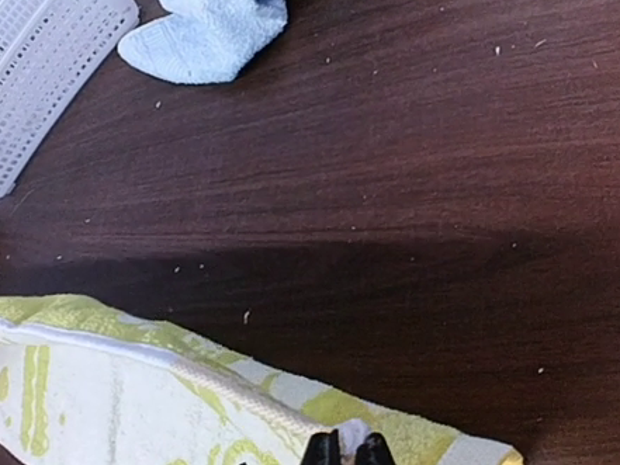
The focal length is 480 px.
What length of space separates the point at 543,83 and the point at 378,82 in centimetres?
9.3

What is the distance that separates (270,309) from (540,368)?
0.14m

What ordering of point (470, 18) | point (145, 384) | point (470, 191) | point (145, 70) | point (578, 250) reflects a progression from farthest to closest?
point (145, 70), point (145, 384), point (470, 18), point (470, 191), point (578, 250)

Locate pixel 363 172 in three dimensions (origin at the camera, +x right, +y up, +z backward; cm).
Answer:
(2.8, 3.1, -24.5)

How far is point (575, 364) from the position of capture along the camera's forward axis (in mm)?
165

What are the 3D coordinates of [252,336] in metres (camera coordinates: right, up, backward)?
(-0.031, -0.056, -0.250)

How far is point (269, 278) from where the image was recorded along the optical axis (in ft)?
0.84

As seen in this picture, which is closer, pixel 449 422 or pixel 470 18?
pixel 449 422

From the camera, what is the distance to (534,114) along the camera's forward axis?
205 mm

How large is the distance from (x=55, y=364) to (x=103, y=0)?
32.9 cm

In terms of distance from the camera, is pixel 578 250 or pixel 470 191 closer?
pixel 578 250

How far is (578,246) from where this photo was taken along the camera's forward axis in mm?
178

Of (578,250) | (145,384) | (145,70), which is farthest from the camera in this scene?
(145,70)

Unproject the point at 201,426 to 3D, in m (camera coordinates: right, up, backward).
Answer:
(-0.060, -0.107, -0.245)

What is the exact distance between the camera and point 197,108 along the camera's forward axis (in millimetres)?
338

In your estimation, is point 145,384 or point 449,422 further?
point 145,384

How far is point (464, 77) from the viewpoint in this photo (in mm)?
230

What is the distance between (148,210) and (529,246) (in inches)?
9.95

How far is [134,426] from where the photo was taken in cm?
27.0

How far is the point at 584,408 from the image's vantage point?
158 millimetres

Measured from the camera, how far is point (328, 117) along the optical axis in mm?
270

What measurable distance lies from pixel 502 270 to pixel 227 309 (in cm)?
15.0

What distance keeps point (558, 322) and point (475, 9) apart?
0.18m
